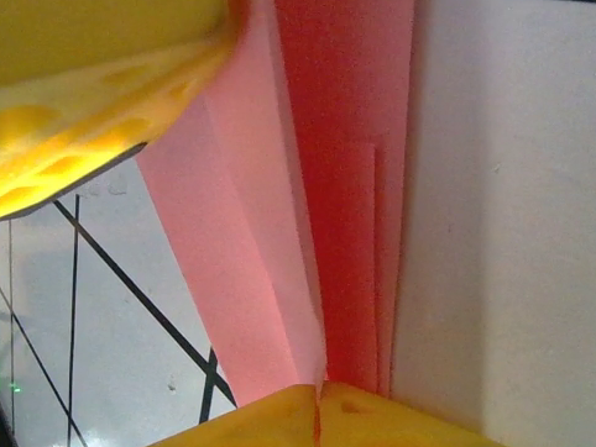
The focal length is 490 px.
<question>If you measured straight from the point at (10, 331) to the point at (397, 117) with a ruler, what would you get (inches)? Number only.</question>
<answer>12.4</answer>
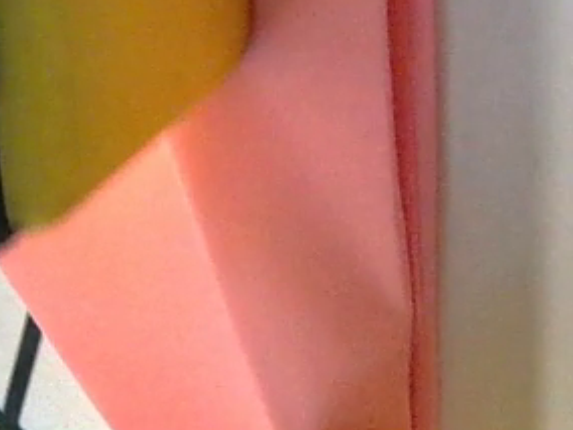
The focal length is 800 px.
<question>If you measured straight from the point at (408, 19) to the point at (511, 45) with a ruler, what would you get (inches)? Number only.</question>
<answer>0.4</answer>
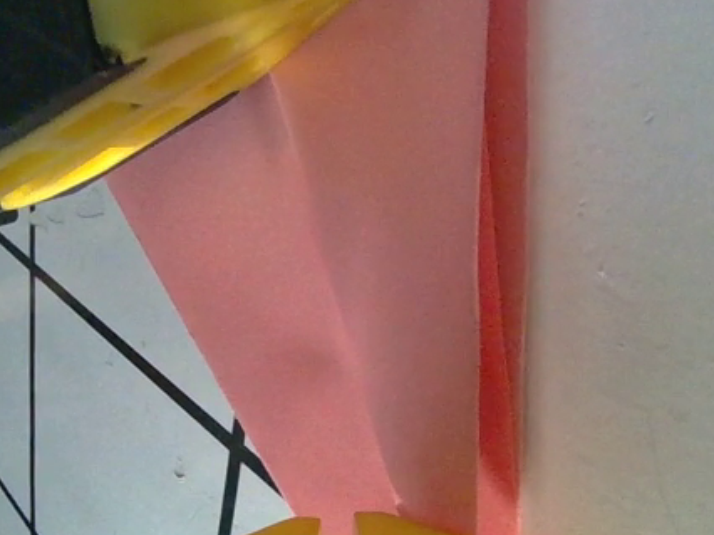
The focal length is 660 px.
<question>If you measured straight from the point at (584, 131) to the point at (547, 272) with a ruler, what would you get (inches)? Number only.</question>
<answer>0.6</answer>
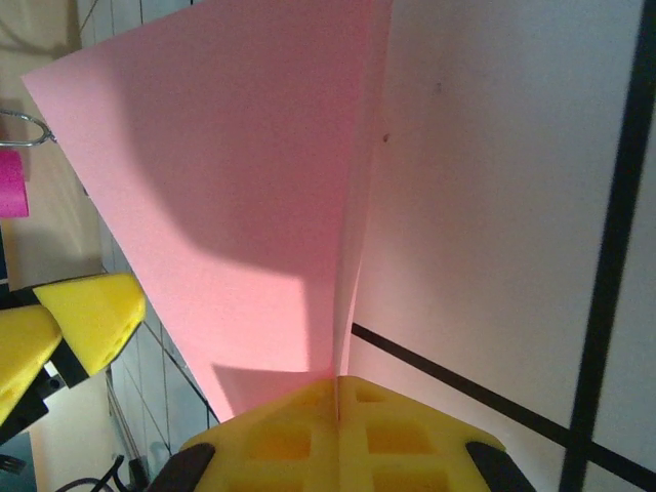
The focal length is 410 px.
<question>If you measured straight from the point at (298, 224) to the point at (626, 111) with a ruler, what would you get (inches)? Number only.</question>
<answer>3.0</answer>
